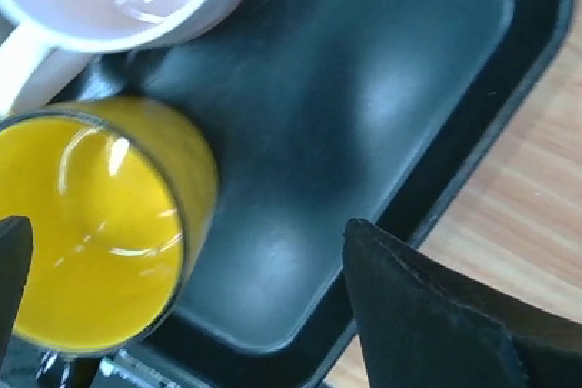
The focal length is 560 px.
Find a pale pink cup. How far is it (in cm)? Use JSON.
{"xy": [62, 29], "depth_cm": 17.3}
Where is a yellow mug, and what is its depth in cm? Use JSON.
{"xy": [109, 178], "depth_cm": 26.1}
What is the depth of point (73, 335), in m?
0.199
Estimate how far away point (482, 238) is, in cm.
25.0
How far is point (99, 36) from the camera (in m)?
0.172
